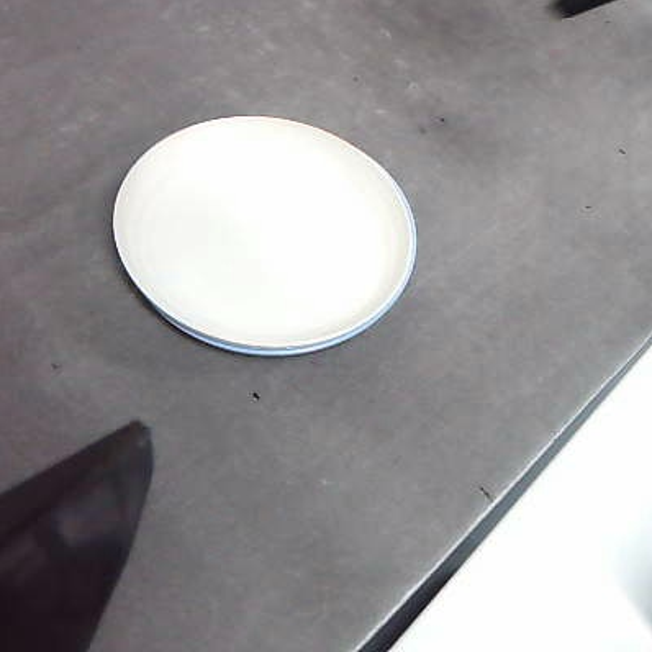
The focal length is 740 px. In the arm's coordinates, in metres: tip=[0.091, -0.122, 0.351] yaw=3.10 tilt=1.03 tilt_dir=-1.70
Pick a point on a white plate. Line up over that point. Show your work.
White plate: at (266, 235)
Spot straight below the gripper: below the picture
Offset right in the picture ≈ -0.078 m
Offset up in the picture ≈ 0.295 m
Picture right, in the arm's axes = (cos(yaw), sin(yaw)) = (cos(3.10), sin(3.10)) = (-0.999, 0.042)
Picture up, in the arm's axes = (-sin(yaw), cos(yaw)) = (-0.042, -0.999)
Move = offset right × picture right + offset up × picture up = -0.078 × (-0.999, 0.042) + 0.295 × (-0.042, -0.999) = (0.066, -0.298) m
New position = tip + move = (0.091, -0.122) + (0.066, -0.298) = (0.157, -0.420) m
Length of the move = √(0.066² + (-0.298)²) = 0.305 m
Lined up before the move (within 0.02 m)? 0.305 ≥ 0.02, so no
